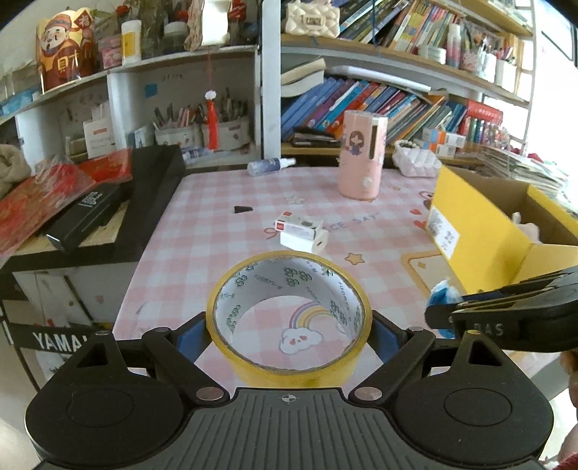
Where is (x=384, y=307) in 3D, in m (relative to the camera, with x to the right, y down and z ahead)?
(0.104, 0.064, 0.283)

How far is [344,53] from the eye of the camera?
21.64 inches

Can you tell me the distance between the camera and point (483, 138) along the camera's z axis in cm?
73.1

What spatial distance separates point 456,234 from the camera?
0.326m

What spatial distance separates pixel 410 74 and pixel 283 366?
2.933 feet

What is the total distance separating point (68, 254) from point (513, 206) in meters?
0.810

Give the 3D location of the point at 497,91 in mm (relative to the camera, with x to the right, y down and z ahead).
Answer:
(689, -525, 579)

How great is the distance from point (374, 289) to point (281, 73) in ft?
1.764

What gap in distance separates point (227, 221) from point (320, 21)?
493 mm

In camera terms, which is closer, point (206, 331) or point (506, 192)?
point (206, 331)

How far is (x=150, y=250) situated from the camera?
1.170 feet

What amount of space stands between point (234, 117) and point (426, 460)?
828 millimetres

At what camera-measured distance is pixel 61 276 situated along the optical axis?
2.474 feet

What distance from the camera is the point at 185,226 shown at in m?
0.412

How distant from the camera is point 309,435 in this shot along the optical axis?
4.7cm

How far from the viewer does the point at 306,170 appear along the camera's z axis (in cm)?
61.9

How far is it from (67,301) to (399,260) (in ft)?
3.879

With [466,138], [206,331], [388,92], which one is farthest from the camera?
[466,138]

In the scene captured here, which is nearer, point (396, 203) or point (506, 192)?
point (506, 192)

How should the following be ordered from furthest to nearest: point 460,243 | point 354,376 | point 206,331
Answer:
point 460,243 > point 354,376 > point 206,331

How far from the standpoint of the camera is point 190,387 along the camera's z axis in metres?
0.061

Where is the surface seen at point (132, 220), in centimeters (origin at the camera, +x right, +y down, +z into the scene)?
(-26.2, -4.8, 39.1)

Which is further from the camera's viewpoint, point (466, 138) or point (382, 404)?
point (466, 138)
